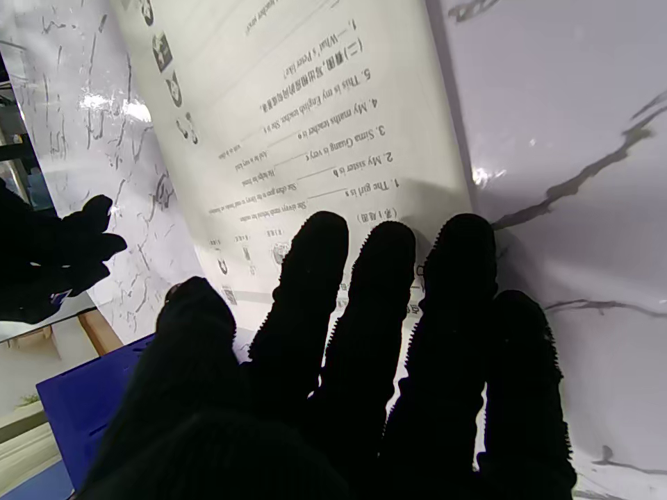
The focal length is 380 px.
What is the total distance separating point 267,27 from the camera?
0.159 meters

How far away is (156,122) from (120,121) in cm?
8.3

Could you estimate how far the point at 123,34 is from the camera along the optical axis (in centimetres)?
26.6

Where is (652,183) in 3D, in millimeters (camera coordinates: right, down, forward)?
(71, -15, 84)

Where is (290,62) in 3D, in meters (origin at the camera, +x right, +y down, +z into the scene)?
(-0.017, -0.076, 0.156)

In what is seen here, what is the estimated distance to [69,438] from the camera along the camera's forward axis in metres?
0.256

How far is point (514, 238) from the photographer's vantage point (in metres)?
0.111

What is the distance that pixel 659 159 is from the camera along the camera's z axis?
0.082m

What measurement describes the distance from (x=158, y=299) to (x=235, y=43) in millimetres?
328

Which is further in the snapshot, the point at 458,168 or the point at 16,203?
the point at 16,203

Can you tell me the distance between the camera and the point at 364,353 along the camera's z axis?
0.370ft

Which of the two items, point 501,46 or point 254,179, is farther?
point 254,179

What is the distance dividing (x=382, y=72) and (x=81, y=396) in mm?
315

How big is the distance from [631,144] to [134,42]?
0.943ft

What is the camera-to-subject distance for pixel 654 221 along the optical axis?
0.086 m

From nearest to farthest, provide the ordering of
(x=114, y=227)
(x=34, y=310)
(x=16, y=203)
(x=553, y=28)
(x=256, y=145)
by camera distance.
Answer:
(x=553, y=28)
(x=256, y=145)
(x=34, y=310)
(x=16, y=203)
(x=114, y=227)

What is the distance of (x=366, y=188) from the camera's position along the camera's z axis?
5.79 inches

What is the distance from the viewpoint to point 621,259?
9.3cm

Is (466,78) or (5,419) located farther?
(5,419)

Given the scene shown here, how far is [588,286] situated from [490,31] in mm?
71

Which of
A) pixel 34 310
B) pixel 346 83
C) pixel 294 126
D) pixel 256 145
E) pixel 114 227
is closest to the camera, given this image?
pixel 346 83

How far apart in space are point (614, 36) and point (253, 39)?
0.136 meters

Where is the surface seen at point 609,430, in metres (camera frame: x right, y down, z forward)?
(0.080, 0.052, 0.107)
